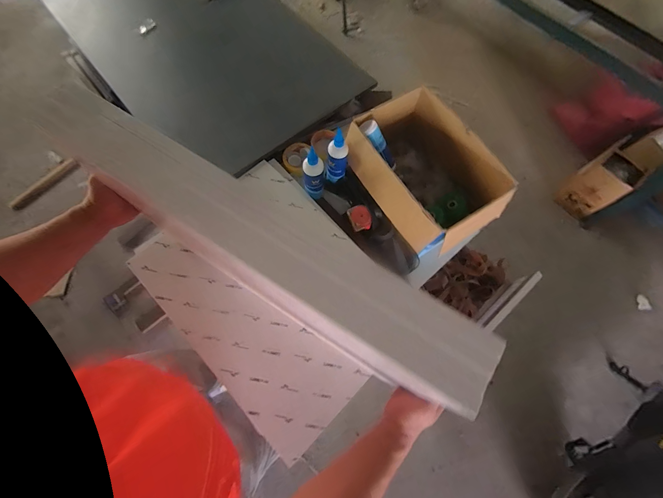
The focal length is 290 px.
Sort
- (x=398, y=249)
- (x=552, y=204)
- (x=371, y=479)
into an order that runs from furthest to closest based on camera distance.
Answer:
(x=552, y=204) → (x=398, y=249) → (x=371, y=479)

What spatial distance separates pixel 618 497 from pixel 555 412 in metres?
0.418

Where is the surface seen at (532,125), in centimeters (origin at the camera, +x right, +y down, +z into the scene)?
(143.7, -88.1, 208.0)

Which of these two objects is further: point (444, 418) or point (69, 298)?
point (69, 298)

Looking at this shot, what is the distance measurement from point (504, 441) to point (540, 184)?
1571 millimetres

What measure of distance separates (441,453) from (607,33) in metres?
2.232

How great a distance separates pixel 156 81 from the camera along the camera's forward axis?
49.86 inches

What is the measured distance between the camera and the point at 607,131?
1762 millimetres

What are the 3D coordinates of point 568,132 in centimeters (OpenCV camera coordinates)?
(156.9, -77.4, 192.6)

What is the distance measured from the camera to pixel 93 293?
1634mm

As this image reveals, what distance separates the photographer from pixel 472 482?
1.221 metres

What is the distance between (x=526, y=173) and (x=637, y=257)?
793mm

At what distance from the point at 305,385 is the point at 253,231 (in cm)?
46.8

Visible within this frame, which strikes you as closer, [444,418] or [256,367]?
[256,367]

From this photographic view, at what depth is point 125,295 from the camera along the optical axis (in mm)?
1581

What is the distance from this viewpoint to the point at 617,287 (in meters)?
1.807

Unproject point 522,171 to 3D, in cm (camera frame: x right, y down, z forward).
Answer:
(132.9, -53.7, 202.7)

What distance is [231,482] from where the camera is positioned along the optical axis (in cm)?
54.4

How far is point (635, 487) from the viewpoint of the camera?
100.9cm

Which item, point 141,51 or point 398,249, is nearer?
point 398,249

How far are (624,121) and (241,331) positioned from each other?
7.680ft

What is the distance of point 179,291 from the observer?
720 mm

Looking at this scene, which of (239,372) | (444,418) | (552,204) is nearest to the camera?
(239,372)
